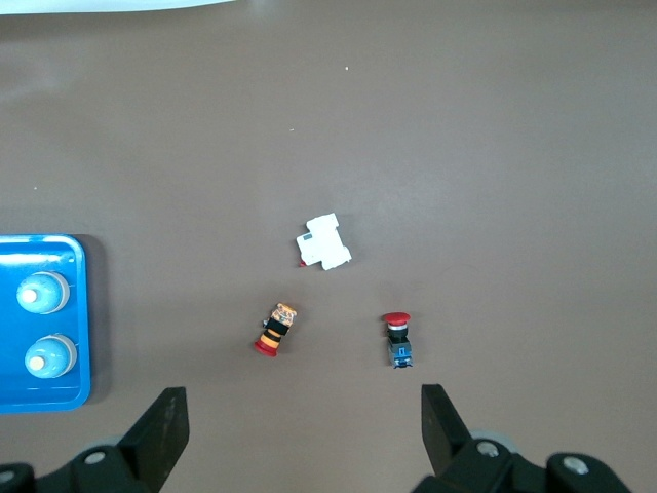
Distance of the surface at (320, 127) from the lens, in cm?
about 62 cm
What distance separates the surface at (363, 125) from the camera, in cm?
about 62 cm
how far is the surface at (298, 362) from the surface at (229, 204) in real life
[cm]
about 27 cm
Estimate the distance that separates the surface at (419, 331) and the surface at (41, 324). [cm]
about 59 cm
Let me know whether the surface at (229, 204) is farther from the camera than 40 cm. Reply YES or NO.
YES
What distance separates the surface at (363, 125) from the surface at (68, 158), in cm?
about 46 cm
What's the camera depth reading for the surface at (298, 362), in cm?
about 62 cm
